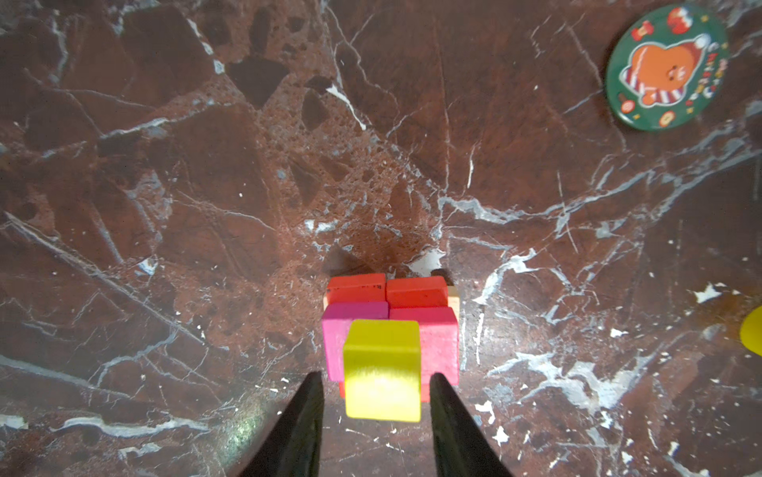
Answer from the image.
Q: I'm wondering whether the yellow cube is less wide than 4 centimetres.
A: yep
